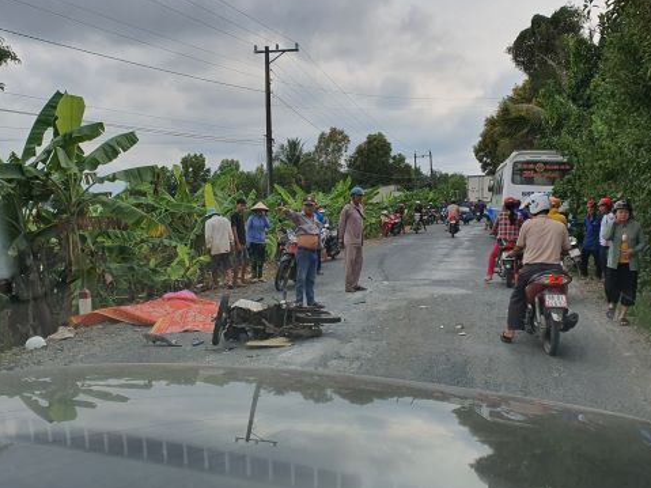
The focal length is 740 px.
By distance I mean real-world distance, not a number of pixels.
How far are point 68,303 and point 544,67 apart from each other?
110ft

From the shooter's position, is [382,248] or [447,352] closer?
[447,352]

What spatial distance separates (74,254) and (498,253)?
7.61 metres

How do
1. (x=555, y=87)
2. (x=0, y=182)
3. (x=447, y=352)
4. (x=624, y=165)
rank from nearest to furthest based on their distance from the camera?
(x=447, y=352) < (x=0, y=182) < (x=624, y=165) < (x=555, y=87)

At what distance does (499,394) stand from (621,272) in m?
7.87

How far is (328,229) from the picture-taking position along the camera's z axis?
2233cm

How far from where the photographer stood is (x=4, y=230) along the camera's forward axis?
10.9 m

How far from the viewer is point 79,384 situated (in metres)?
2.74

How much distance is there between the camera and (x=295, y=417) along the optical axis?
2.34m

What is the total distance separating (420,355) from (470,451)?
5.94 metres

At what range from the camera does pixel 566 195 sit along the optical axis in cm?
1891

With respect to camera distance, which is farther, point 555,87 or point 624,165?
point 555,87

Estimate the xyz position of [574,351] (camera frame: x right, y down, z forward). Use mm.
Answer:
(2750, 1189, 8285)

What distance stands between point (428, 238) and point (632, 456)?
30056 millimetres

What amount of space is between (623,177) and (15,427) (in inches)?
513

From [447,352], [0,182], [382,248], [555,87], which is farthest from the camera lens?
[382,248]

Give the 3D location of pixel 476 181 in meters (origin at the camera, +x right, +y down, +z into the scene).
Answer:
(11.65, -4.83, 57.67)

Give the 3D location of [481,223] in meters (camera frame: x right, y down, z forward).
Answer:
(10.94, -1.43, 52.29)

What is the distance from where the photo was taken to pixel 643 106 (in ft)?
30.1

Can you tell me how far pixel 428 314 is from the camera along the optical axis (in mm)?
10652

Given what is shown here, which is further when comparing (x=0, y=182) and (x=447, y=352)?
(x=0, y=182)

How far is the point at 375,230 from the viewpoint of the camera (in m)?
34.3

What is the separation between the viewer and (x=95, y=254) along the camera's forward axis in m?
12.3
